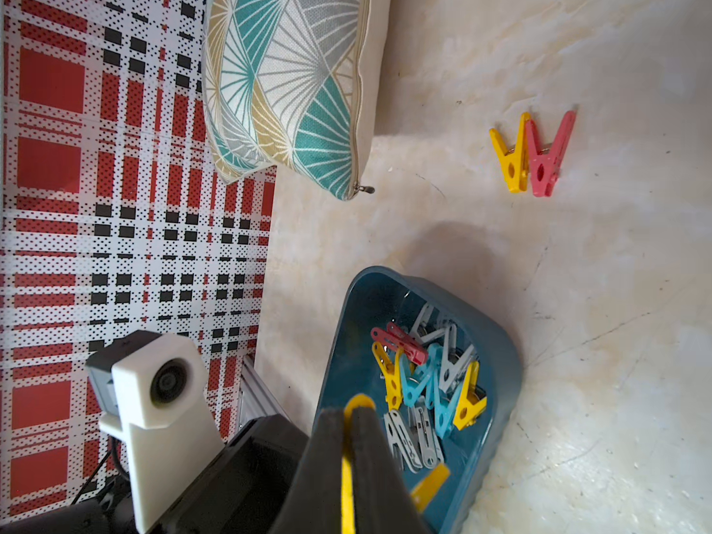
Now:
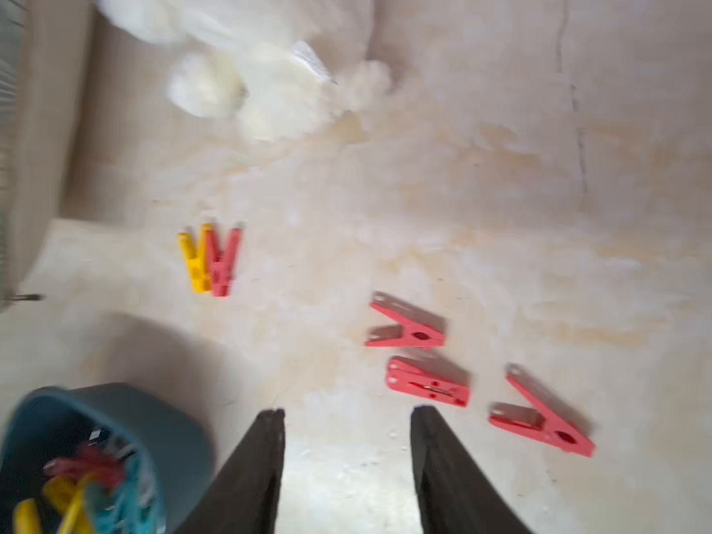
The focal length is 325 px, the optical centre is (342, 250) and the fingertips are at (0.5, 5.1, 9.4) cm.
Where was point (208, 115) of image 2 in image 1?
out of view
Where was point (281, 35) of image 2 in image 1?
out of view
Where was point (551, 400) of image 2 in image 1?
out of view
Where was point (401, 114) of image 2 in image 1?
out of view
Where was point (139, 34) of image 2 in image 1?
out of view
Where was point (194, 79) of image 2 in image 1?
out of view
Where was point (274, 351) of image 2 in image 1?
[622, 265]
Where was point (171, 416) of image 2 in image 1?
[479, 315]
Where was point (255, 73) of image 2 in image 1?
out of view
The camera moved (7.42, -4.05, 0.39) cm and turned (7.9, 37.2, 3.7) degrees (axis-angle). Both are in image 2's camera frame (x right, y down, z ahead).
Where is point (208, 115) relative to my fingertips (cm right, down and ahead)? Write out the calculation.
Match in image 1: out of view, so can't triangulate
Estimated depth: about 27.2 cm
Right of the camera: about -11.2 cm
Down from the camera: about -10.6 cm
Offset = (right, down, depth) - fingertips = (-11.2, -10.6, 27.2) - (0.5, 5.1, 9.4) = (-11.7, -15.7, 17.8) cm
Between the fingers? no
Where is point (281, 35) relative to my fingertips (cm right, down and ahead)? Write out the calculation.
Match in image 1: out of view, so can't triangulate
Estimated depth: about 18.0 cm
Right of the camera: about -3.4 cm
Down from the camera: about -11.1 cm
Offset = (right, down, depth) - fingertips = (-3.4, -11.1, 18.0) - (0.5, 5.1, 9.4) = (-3.9, -16.2, 8.6) cm
Between the fingers? no
